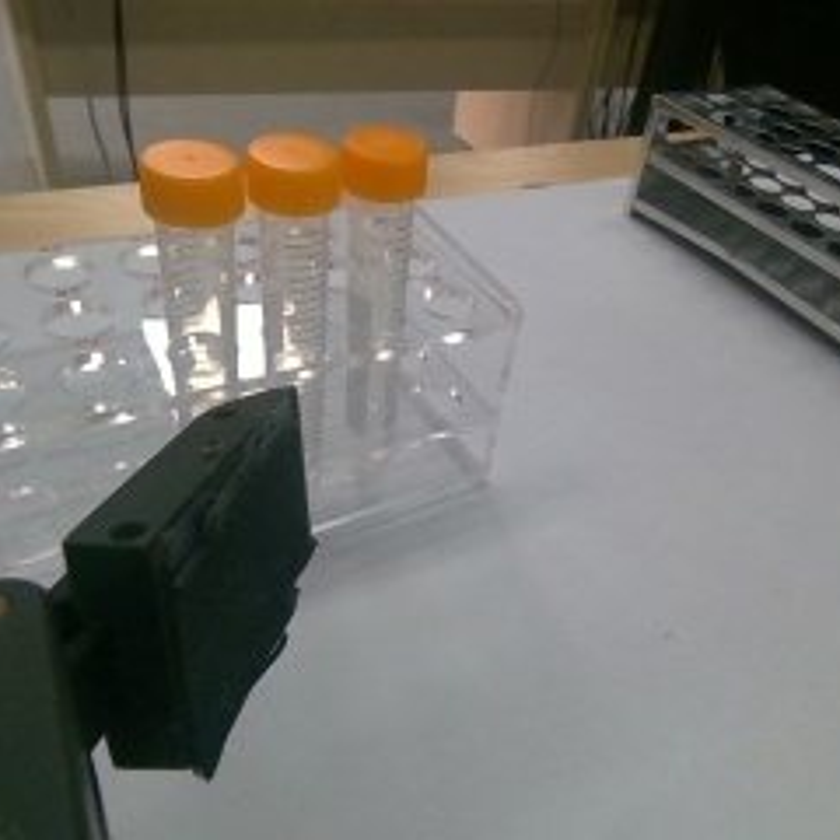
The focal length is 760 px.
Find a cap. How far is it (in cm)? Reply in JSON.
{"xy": [190, 190], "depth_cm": 15.5}
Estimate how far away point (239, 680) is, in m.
0.075
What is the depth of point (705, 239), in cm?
42.4
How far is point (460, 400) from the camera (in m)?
0.247
